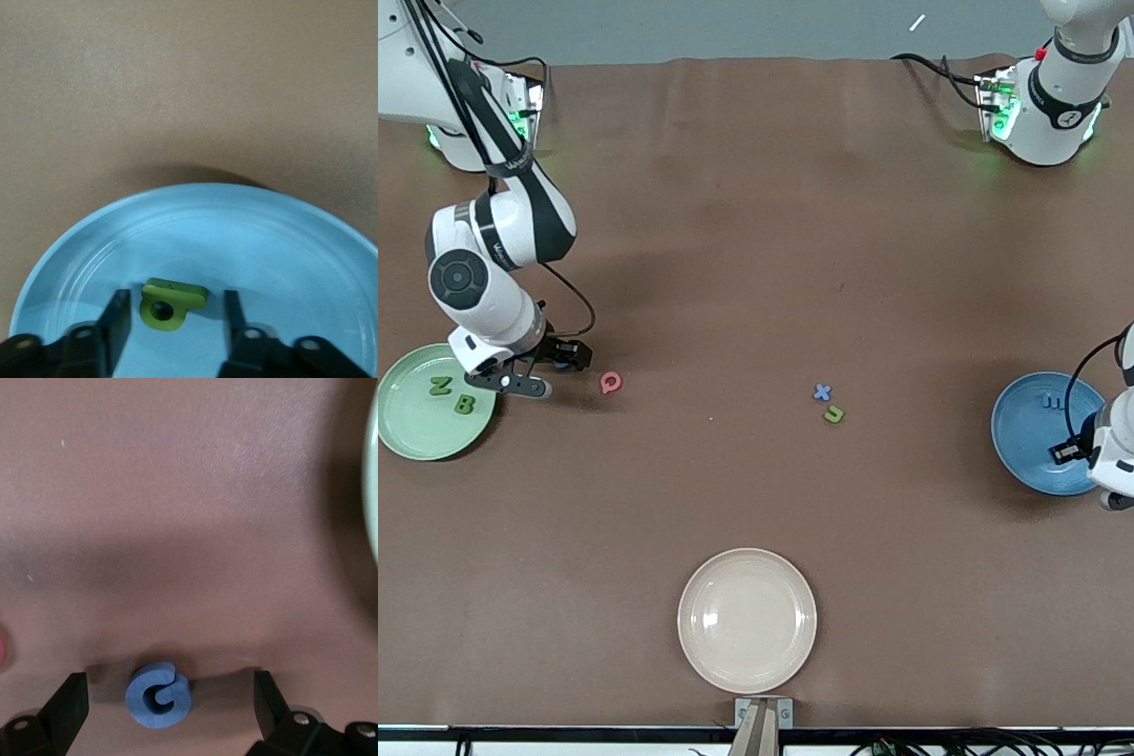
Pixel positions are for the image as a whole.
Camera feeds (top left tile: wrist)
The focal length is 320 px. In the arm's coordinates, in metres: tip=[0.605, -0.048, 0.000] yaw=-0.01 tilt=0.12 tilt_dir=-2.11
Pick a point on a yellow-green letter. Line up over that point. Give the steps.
Yellow-green letter: pixel (170, 303)
Where the gripper would land: (175, 318)
Gap right in the picture: about -0.002 m
Gap up in the picture: about 0.013 m
Picture right, in the arm's axes = (cos(yaw), sin(yaw)) = (cos(-0.01), sin(-0.01)) = (1.000, -0.010)
Picture up, in the arm's axes = (-sin(yaw), cos(yaw)) = (0.010, 1.000)
Move = gap right * picture right + gap up * picture up = -0.002 * (1.000, -0.010) + 0.013 * (0.010, 1.000) = (-0.002, 0.013) m
Goal = tip + move = (0.605, -0.048) + (-0.002, 0.013) = (0.603, -0.035) m
Length of the move = sqrt((-0.002)^2 + 0.013^2) = 0.013 m
Already lined up (within 0.02 m)? 0.013 < 0.02, so yes
